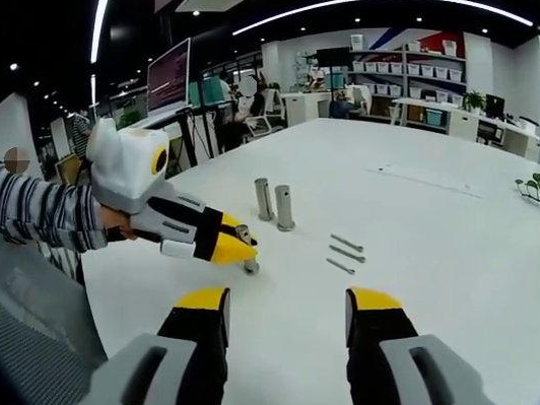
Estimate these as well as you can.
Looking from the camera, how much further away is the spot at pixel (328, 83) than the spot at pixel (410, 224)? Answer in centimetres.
314.3
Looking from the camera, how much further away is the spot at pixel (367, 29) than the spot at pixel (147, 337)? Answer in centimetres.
362.8
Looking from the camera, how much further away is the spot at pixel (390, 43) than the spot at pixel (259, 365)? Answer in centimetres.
338.2
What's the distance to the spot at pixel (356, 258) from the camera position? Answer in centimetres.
23.9
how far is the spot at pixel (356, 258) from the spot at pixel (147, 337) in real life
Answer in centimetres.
23.5
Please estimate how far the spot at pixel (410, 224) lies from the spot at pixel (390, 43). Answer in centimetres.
574.1
